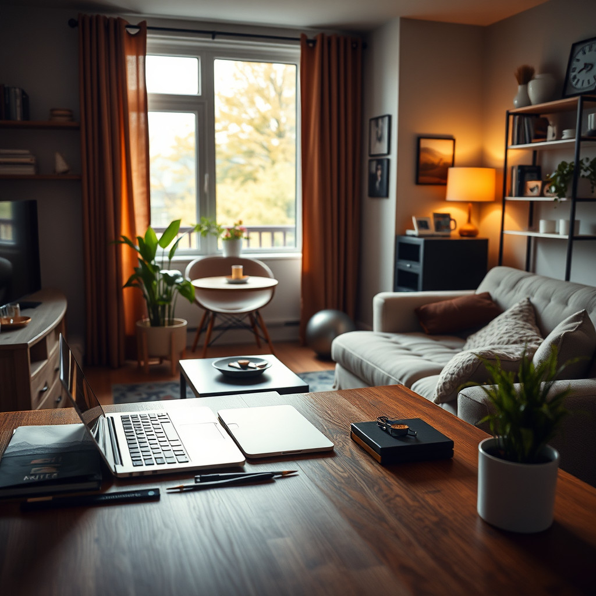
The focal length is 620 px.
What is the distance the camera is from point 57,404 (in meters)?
3.44

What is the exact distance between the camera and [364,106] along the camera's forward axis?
16.7ft

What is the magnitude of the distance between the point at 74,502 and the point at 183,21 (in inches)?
173

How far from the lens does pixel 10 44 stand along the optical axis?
438cm

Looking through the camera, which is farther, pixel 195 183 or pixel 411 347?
pixel 195 183

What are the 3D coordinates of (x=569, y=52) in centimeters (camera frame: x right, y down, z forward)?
(170, -154, 390)

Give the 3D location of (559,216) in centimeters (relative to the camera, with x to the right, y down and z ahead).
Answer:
(172, -53, 410)

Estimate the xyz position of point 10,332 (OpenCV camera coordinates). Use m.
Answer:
(-1.37, 0.17, 2.98)

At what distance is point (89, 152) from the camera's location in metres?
4.44

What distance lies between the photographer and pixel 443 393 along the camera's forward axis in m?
2.42

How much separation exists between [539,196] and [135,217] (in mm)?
2835

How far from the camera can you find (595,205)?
378 centimetres

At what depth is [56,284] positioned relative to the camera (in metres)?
4.70

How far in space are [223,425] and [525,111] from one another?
11.5 feet

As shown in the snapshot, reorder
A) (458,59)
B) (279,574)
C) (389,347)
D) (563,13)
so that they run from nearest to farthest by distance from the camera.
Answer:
(279,574) < (389,347) < (563,13) < (458,59)

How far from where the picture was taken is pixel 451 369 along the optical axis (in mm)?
2396

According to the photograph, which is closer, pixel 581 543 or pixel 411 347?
pixel 581 543

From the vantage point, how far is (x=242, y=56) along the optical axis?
491 centimetres

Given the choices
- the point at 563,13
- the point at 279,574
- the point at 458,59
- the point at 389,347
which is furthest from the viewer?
the point at 458,59

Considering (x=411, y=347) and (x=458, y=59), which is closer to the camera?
(x=411, y=347)

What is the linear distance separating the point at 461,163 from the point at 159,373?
278cm

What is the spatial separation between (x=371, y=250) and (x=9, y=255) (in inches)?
109

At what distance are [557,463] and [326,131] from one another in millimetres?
4337
